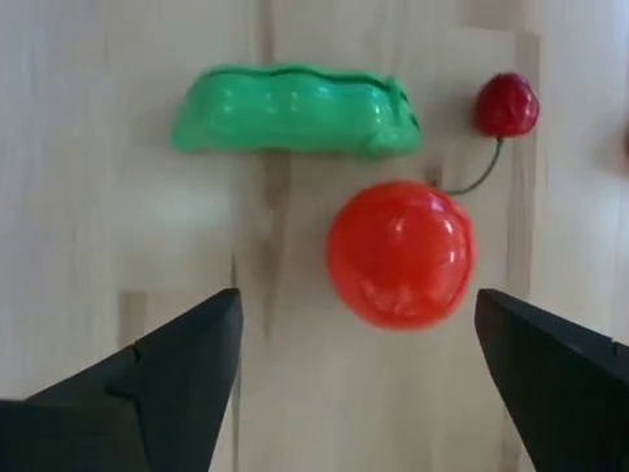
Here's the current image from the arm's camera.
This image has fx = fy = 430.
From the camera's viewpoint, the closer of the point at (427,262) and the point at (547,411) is the point at (547,411).
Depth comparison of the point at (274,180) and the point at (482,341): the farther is the point at (274,180).
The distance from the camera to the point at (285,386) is 179 millimeters.
